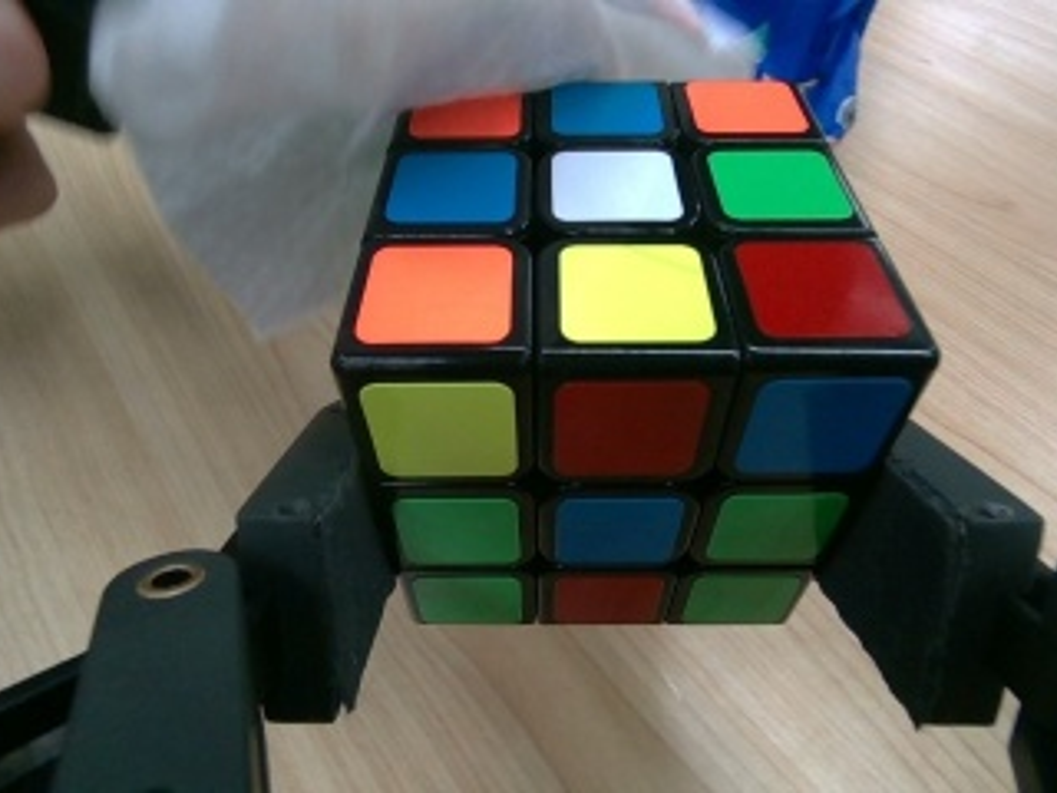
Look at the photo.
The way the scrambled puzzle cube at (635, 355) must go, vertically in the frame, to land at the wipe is up.
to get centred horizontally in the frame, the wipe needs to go right.
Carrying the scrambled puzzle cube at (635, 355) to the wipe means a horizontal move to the left in the frame.
